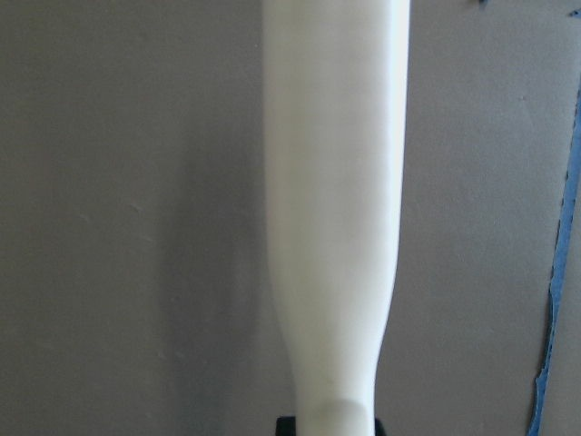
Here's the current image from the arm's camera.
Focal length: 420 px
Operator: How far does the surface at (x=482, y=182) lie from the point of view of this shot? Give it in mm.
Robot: 287 mm
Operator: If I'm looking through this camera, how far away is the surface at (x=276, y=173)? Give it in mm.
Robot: 123 mm
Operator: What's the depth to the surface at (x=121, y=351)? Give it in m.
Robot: 0.265 m
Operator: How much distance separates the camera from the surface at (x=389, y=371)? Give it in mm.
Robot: 287 mm
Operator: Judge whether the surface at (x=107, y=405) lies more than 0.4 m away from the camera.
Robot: No
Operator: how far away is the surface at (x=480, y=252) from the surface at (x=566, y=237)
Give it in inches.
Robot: 2.6 in
